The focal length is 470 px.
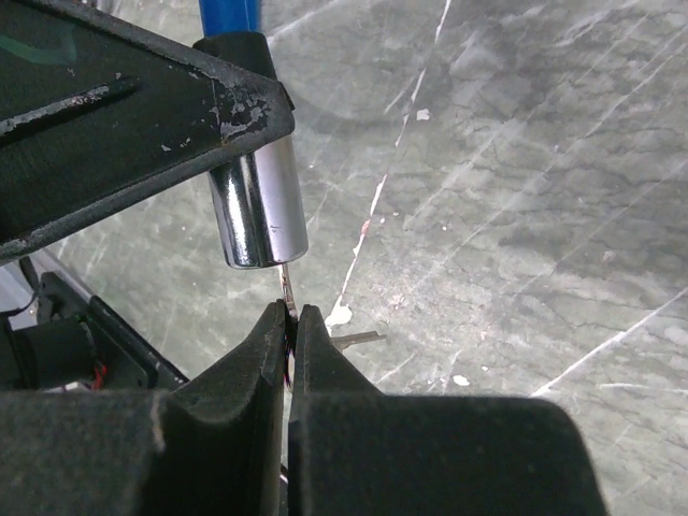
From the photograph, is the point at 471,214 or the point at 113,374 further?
the point at 113,374

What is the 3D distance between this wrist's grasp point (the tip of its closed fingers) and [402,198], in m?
0.13

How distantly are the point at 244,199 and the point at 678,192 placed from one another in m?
0.18

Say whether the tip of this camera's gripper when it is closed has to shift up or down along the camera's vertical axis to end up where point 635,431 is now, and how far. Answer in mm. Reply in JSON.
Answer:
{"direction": "down", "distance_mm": 59}

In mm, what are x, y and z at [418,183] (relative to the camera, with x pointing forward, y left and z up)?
(254, -39, 40)

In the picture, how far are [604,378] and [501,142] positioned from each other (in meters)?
0.12

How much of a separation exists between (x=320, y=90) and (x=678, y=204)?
0.19 meters

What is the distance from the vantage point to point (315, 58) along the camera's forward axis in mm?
279

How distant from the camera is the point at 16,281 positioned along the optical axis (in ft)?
1.75

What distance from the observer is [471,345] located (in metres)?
0.25

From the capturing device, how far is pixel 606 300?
21.4cm

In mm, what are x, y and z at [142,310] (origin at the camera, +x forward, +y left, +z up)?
(404, 180, -46)

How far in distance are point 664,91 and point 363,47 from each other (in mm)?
145

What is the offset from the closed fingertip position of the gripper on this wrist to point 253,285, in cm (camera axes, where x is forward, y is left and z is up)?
(17.9, 4.9, -0.1)

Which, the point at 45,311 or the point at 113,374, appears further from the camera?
the point at 45,311

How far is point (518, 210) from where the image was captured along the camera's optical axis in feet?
0.75

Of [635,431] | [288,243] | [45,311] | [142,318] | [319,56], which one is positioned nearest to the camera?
[288,243]

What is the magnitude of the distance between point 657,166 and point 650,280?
4.7cm

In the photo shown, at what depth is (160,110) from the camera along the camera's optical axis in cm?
10.3

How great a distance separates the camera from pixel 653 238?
0.20 m

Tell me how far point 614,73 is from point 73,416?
0.23 m

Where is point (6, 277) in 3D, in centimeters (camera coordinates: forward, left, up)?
(54.3, 41.6, -2.4)

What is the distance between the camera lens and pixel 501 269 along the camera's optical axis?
23.6 cm

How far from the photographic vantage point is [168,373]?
39.1cm

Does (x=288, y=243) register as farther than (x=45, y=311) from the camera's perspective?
No

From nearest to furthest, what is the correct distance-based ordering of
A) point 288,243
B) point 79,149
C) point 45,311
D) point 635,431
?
1. point 79,149
2. point 288,243
3. point 635,431
4. point 45,311

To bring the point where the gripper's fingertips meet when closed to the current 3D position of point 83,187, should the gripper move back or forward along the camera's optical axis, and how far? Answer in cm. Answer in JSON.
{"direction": "back", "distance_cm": 4.8}
